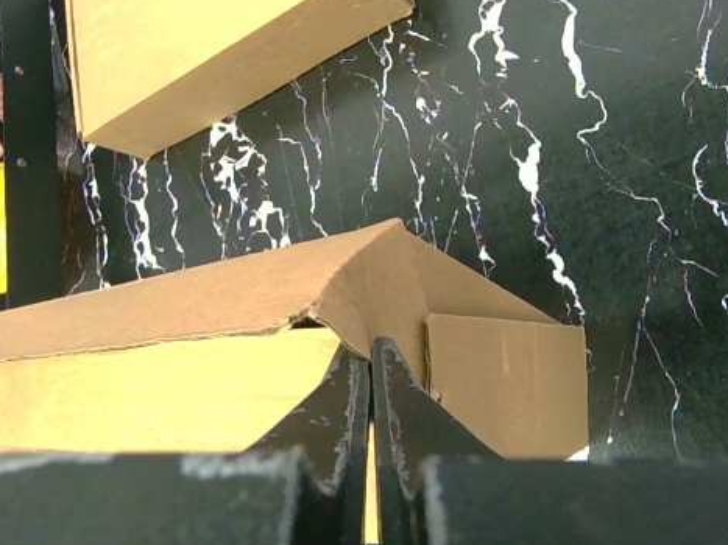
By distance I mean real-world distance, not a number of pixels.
[request] Report the point-to-point distance between pixel 189,249 and pixel 306,214. Tell me briefly.
[reply] Roughly 0.114 m.
[request] What is the Euclidean distance between pixel 0,232 and pixel 724,443? Tell me briefly.
[reply] 0.544 m
[request] How far is pixel 683,204 away from pixel 200,109? Tell me briefly.
[reply] That's roughly 0.328 m.
[request] Which lies at the greater depth: pixel 537,125 or pixel 306,214? Tell me briefly.
[reply] That would be pixel 306,214.
[request] Please tell me the depth of pixel 200,109 as seen from the camera. Tell me briefly.
[reply] 0.448 m or so.
